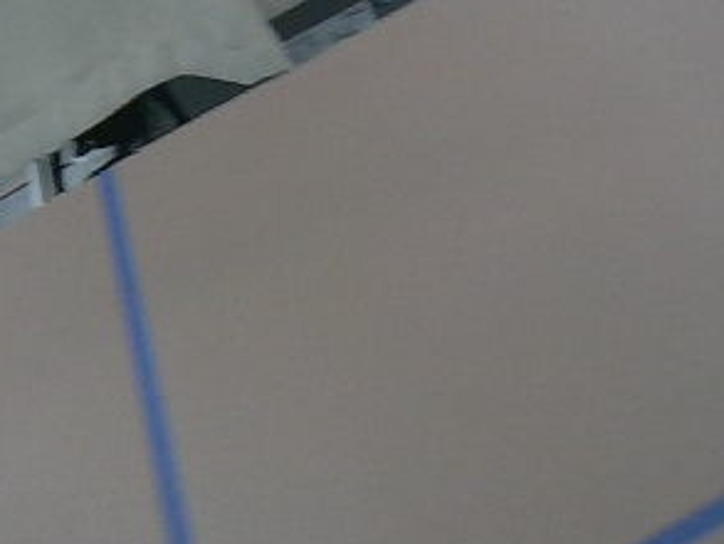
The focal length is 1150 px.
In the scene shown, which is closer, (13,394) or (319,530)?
(319,530)

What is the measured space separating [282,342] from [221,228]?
0.348 feet

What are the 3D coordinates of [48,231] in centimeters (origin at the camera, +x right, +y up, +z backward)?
(-18.3, 2.4, -68.8)

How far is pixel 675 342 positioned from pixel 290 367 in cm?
17.5

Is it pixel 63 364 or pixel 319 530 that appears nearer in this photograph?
pixel 319 530

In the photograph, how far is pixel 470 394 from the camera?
46.3 cm

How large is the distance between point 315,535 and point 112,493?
0.368 ft

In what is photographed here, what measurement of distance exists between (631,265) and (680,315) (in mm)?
37

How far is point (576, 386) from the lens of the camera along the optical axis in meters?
0.441

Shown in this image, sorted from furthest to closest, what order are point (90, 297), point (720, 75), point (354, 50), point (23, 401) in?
point (354, 50), point (90, 297), point (23, 401), point (720, 75)

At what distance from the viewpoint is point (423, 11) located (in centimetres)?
68.8

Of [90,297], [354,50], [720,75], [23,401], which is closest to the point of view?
[720,75]

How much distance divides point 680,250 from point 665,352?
0.053 metres

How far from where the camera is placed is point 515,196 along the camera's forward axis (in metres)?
0.535

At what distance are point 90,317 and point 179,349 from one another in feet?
0.246

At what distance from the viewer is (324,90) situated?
0.671 meters

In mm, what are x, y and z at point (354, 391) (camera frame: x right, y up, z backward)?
(-3, -51, -492)

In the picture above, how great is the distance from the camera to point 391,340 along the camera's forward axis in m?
0.504

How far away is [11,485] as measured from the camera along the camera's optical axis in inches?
21.49

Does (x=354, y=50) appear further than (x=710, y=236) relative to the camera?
Yes

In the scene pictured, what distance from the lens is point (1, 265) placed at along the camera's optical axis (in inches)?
26.91

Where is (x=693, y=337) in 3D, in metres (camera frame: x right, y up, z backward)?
(0.127, -0.025, -0.433)

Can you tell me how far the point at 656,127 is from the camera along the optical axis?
0.526 metres
